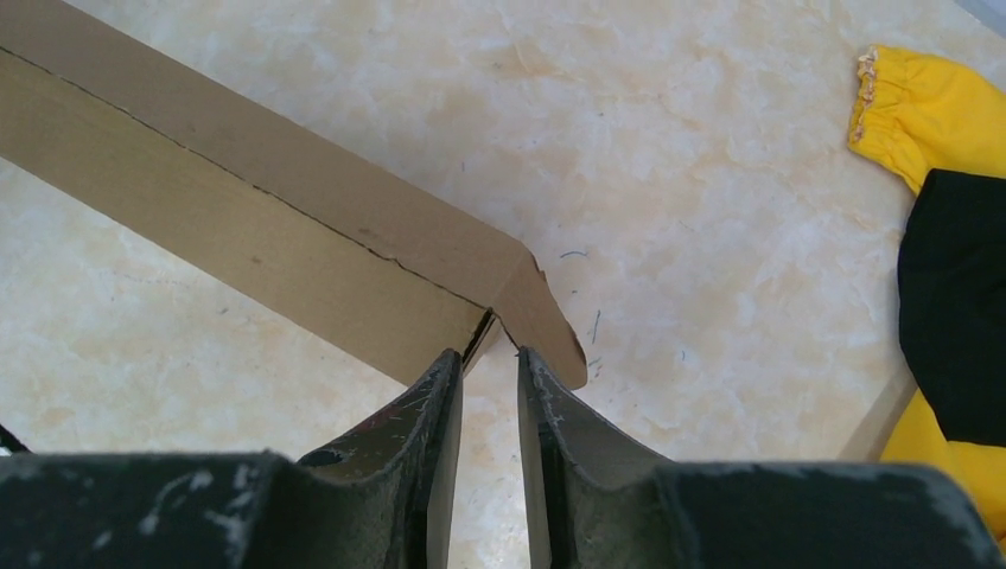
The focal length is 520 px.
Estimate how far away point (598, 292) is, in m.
0.374
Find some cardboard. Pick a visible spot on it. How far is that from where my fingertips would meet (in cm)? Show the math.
Where the fingertips would meet: at (489, 358), depth ≈ 14.9 cm
Cardboard: at (333, 242), depth ≈ 18.4 cm
Forward = object depth − fingertip depth = 18.4 − 14.9 = 3.5 cm
Right of the fingertips ≈ -5.7 cm
Down from the fingertips ≈ -3.7 cm
Straight-line distance = √(forward² + right² + down²) = √(3.5² + (-5.7)² + (-3.7)²) = 7.6 cm
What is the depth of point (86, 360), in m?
0.372
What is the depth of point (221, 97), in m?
0.196
